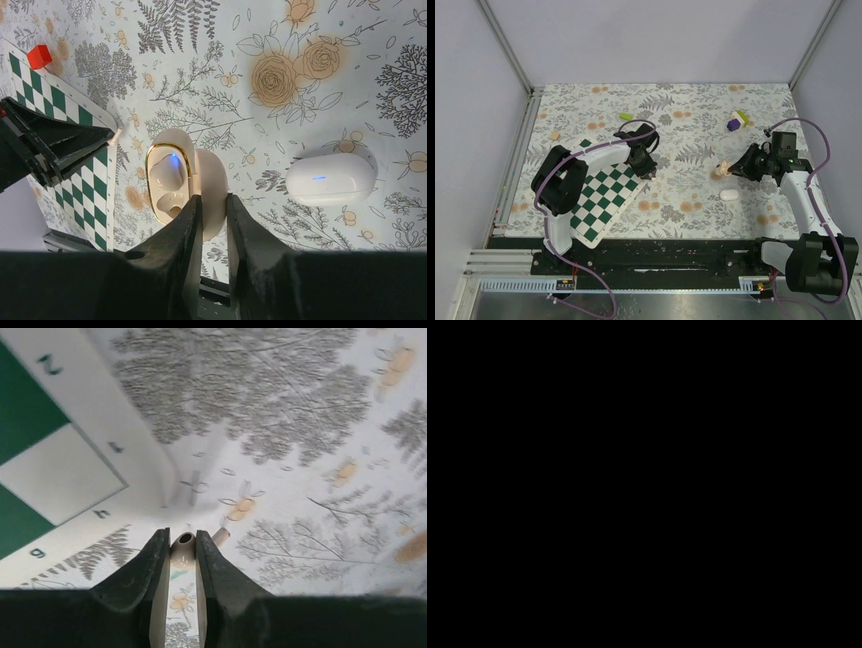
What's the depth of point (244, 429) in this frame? Point (244, 429) sits about 143 millimeters away.
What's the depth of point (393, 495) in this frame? Point (393, 495) sits about 219 millimeters away.
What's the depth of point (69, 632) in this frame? Point (69, 632) sits about 31 millimeters away.
